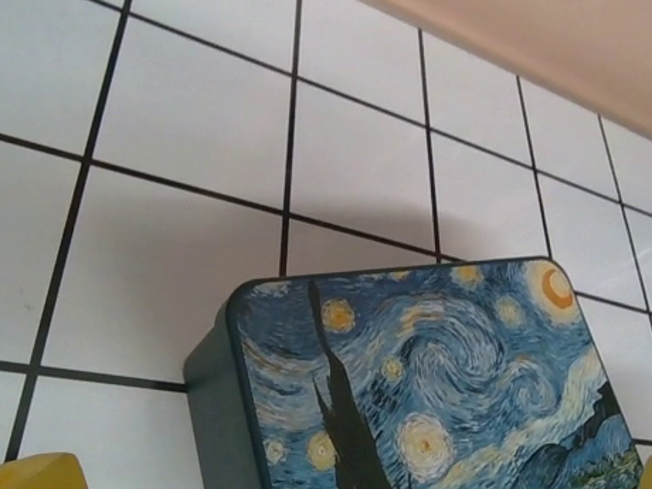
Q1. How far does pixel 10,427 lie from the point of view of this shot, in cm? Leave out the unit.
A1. 20.6

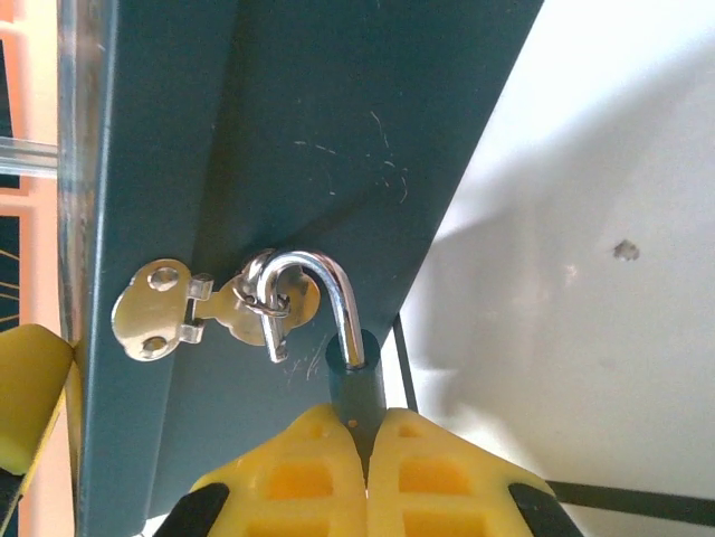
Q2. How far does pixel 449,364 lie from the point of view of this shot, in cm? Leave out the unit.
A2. 10.8

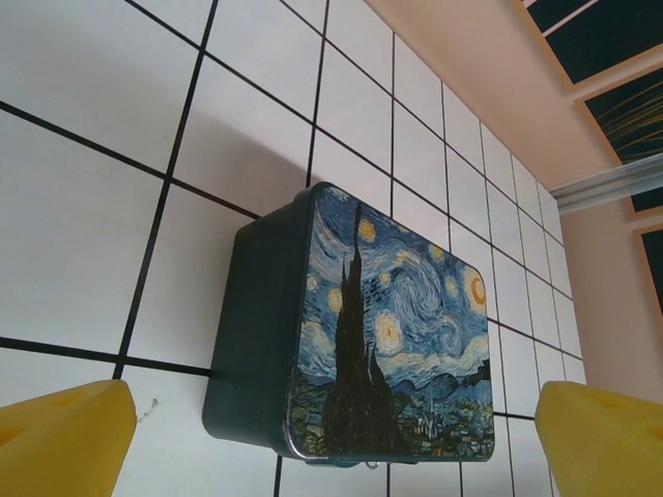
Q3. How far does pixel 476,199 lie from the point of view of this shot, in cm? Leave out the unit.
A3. 51.6

